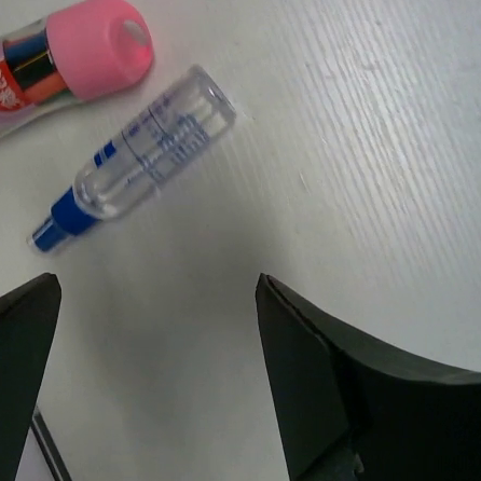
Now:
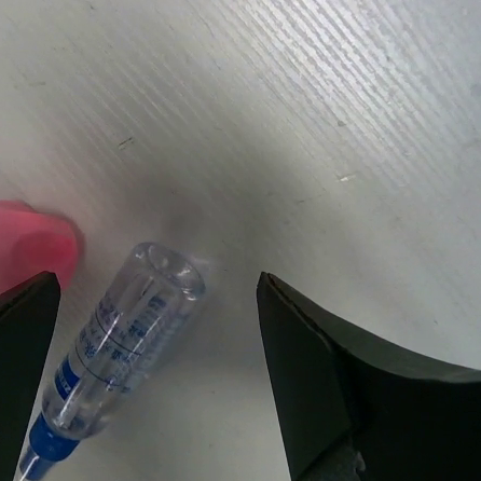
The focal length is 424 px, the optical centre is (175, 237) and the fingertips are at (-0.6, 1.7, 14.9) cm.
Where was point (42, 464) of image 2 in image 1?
[55, 232]
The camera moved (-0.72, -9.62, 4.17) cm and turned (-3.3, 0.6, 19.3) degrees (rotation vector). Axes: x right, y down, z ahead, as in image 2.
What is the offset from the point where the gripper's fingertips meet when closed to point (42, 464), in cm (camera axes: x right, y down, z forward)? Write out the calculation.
In image 1: (55, 232)
Lens distortion: small
Without the rotation = (55, 232) rotated by (3.3, -0.6, -19.3) degrees = (51, 249)
Shift in y = 249 - 464 = -215 px
Pixels from centre = 249 - 237 = 12 px
Depth = (focal length * move down - pixels from centre * move ahead) / shift = (424 * (-9.62) - 12 * 4.17) / (-215) = (-4078.88 - 50.04) / (-215) = -4128.92 / (-215) = 19.2 cm
Right of the camera = (x - centre x) * depth / focal length = (42 - 175) * 19.2 / 424 = -6.0 cm
Down from the camera = (y - centre y) * depth / focal length = (464 - 237) * 19.2 / 424 = 10.3 cm
Offset = (right, down, depth) - fingertips = (-6.0, 10.3, 19.2) - (-0.6, 1.7, 14.9) = (-5.4, 8.6, 4.3) cm
Would closing now pinch that exact spot? no
